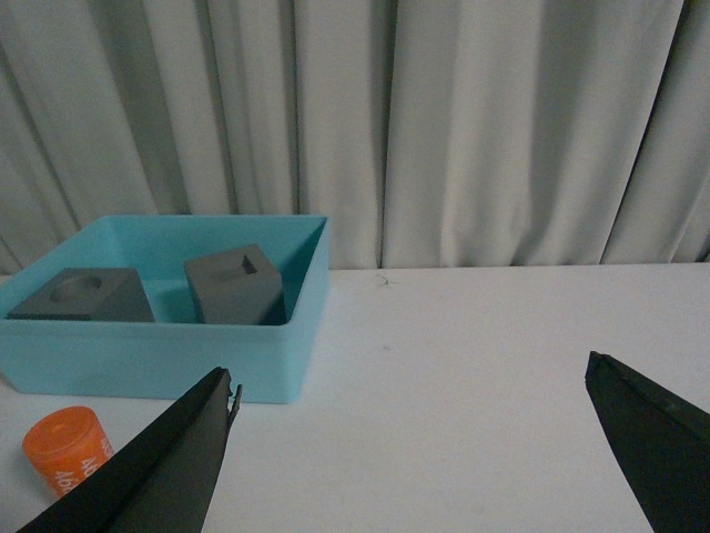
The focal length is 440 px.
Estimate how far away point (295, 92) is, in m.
0.53
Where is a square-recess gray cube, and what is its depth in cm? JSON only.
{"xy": [235, 283], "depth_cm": 47.8}
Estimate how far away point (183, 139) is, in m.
0.54
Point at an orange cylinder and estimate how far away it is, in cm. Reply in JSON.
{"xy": [64, 446], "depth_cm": 30.4}
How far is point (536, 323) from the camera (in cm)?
54.7
